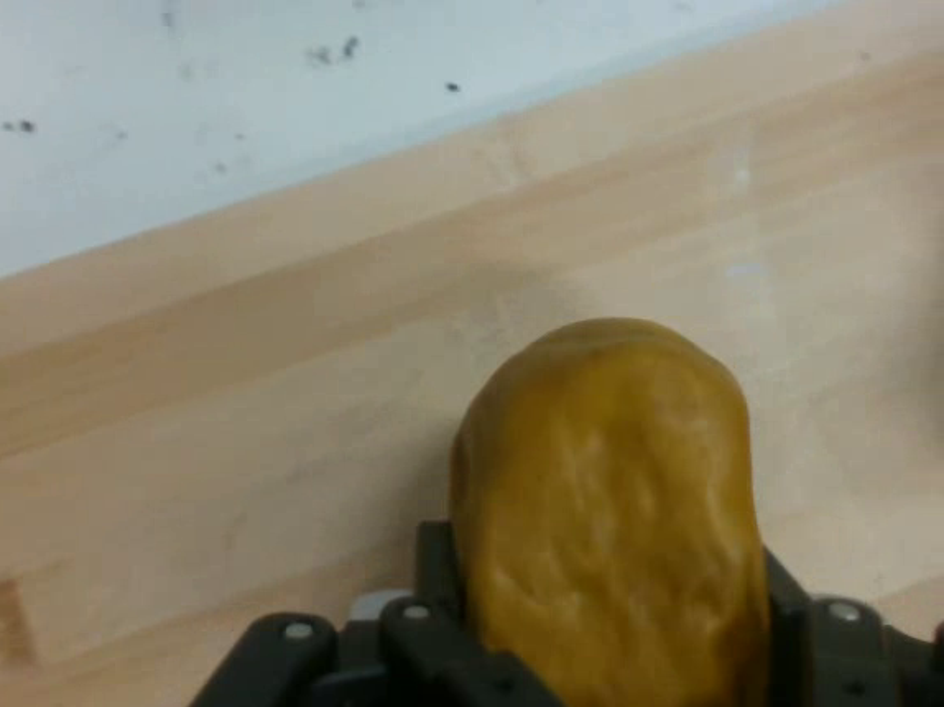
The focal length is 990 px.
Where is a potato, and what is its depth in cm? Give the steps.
Pixel: (606, 508)
Edges: (455, 543), (755, 513)
Size in pixels = √((755 − 455)² + (543 − 513)²) = 301 px
Physical size ≈ 4.4 cm
Depth = focal length × physical size / size in pixels = 990 × 4.4 / 301 = 14.5 cm
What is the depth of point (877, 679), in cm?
11.3
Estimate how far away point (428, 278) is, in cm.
24.2
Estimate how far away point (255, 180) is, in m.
0.260
